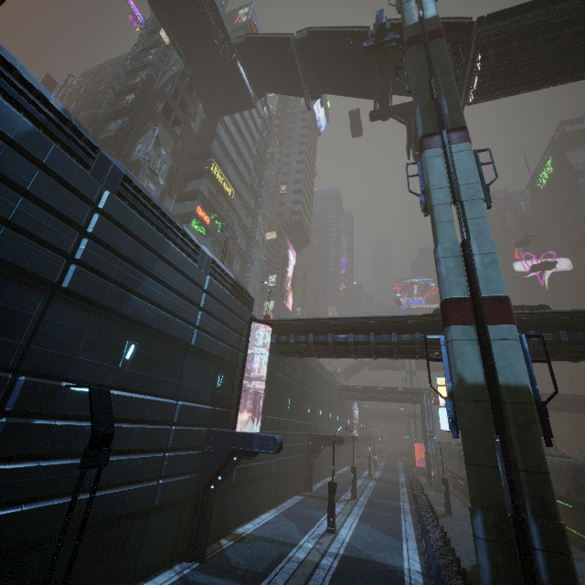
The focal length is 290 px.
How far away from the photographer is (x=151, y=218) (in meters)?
11.9

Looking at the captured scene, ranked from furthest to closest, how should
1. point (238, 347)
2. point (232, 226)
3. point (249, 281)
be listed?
point (249, 281) → point (232, 226) → point (238, 347)

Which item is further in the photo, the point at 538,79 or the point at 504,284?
the point at 538,79

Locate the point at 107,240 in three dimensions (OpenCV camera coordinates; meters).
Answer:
(-5.99, -1.67, 9.47)

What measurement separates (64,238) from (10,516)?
6850mm

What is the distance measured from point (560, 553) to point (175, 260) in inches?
596

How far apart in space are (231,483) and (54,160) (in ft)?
54.0

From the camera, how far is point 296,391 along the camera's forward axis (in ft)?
88.3

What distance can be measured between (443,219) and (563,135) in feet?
325

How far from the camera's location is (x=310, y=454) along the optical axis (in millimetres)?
28359

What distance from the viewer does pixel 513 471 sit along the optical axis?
8.79 metres

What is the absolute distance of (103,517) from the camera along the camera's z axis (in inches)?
348

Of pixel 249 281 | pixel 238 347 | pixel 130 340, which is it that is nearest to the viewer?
pixel 130 340

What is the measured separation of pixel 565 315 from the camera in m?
16.0

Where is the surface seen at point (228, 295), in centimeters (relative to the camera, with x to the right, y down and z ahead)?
(-358, 18, 1647)

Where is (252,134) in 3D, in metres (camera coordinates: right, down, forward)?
(-6.06, -24.04, 44.59)

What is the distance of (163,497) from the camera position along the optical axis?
36.3 feet

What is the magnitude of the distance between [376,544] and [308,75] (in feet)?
121

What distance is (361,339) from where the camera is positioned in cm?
1877

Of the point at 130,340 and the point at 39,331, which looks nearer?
the point at 39,331

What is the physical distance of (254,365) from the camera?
19.0 m

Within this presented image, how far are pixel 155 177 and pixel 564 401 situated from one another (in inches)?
2155

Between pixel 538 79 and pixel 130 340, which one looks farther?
pixel 538 79
